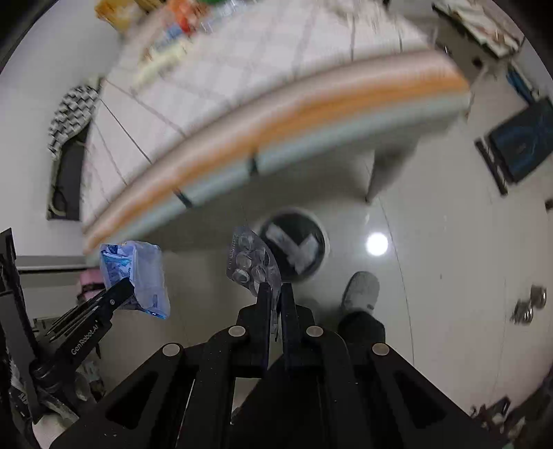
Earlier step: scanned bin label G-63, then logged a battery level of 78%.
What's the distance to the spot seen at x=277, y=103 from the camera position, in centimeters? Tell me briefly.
Depth: 17.1 cm.
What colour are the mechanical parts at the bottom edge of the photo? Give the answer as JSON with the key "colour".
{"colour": "black"}
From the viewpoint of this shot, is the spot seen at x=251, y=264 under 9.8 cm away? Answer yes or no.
no
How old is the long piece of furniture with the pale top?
Can't tell from the photo.
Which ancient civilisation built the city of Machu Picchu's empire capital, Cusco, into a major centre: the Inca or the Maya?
The Inca built Cusco into a major centre.
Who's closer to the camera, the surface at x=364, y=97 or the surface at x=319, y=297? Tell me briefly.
That would be the surface at x=364, y=97.
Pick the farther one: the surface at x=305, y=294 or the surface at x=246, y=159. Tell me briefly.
My answer is the surface at x=305, y=294.
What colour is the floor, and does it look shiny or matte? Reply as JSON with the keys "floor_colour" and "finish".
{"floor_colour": "grey", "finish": "shiny"}
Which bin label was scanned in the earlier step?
G-63
